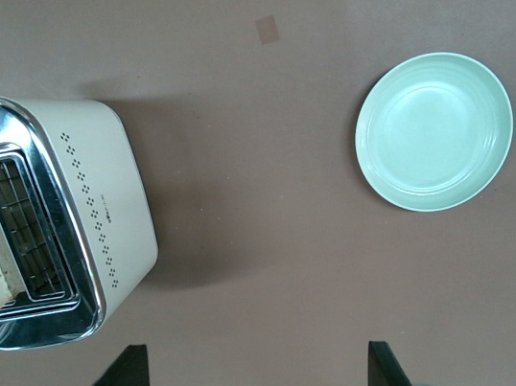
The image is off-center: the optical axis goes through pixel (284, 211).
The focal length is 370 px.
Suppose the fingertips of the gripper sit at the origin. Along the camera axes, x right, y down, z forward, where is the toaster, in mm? (-196, -39, 182)
